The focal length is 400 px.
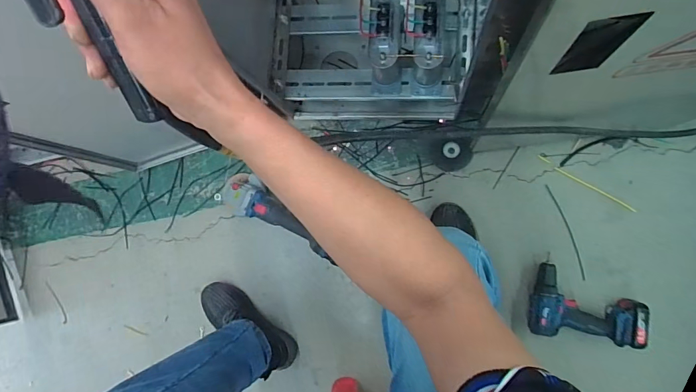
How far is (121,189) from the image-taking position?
42.68 inches

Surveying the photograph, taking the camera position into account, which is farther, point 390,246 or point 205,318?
point 205,318

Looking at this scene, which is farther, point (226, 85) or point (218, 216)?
point (218, 216)

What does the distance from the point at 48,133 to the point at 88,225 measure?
0.267 meters

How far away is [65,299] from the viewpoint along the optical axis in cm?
110.7

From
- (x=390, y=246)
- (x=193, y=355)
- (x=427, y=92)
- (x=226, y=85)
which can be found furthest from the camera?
(x=427, y=92)

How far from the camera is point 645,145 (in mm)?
920

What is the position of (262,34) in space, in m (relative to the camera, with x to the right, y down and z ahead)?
(-0.182, -0.344, 0.853)

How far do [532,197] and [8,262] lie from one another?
1412 millimetres

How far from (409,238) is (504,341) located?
0.113 meters

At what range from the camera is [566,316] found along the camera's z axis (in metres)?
0.886

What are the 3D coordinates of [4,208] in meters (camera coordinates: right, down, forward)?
(-0.971, 0.037, 1.129)

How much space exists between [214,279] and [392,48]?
714 mm

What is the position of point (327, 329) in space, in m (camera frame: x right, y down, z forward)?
(-0.052, 0.332, 0.992)

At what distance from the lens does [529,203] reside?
36.96 inches

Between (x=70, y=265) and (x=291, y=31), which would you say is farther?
(x=70, y=265)

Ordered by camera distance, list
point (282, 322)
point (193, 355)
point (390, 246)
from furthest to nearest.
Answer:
point (282, 322), point (193, 355), point (390, 246)

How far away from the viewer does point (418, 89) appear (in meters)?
0.873

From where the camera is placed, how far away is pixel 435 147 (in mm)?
967

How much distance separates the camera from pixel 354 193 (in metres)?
0.315

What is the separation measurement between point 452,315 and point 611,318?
0.770m

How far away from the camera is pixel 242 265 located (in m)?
1.037

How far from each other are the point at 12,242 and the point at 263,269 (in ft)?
2.463
